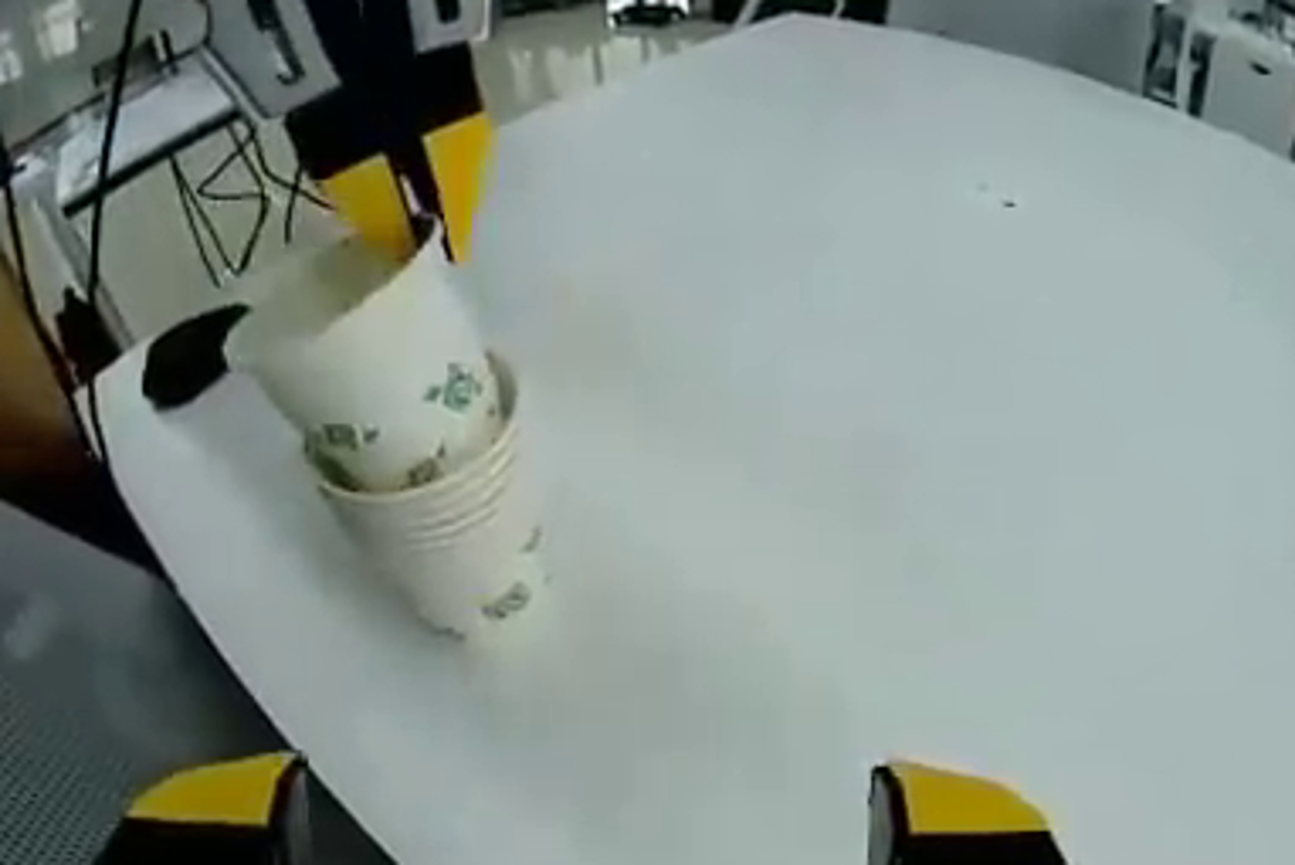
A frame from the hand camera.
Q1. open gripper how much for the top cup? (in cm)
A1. 6.5cm

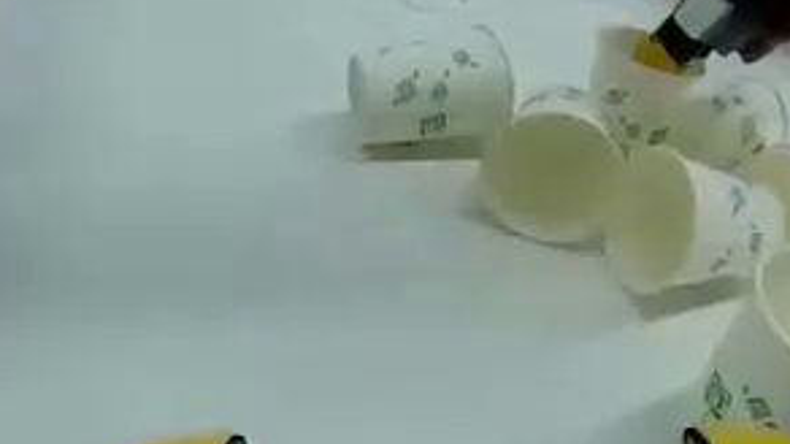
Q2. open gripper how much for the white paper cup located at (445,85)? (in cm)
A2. 5.9cm

